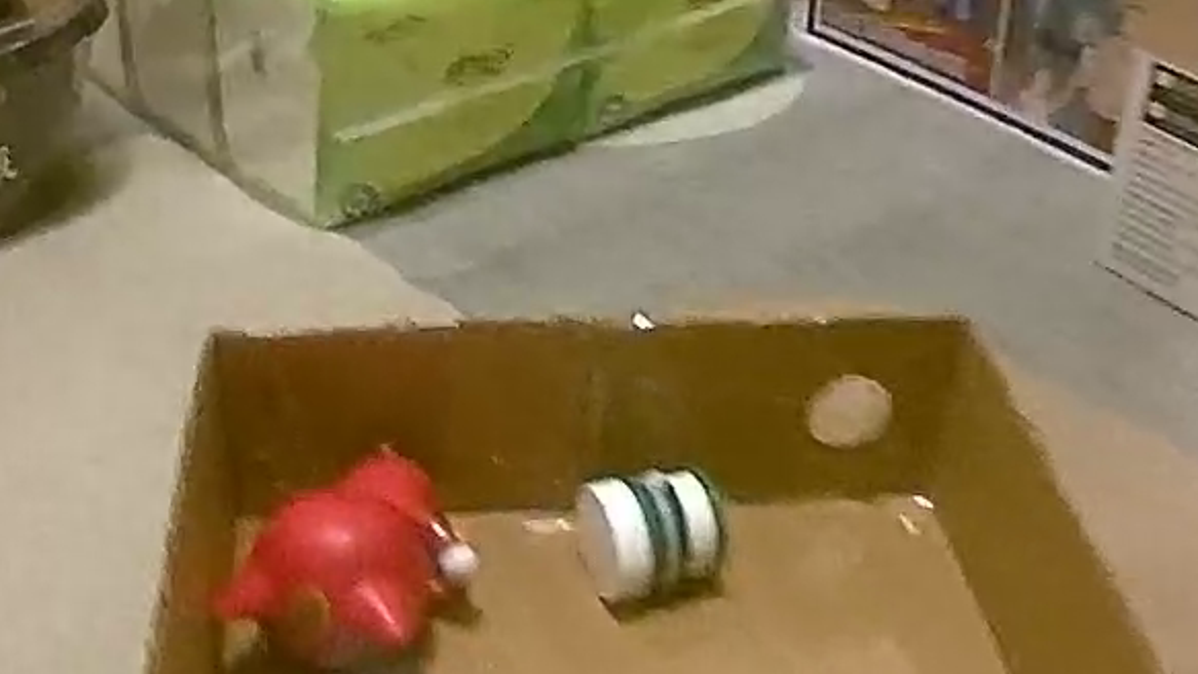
(1) Which way should the red plastic figurine located at (350, 564) slide to reach the nearer side edge of the photo, left or right?
Solution: left
(2) Which half of the photo could you skip when looking for the red plastic figurine located at (350, 564), left or right?
Solution: right
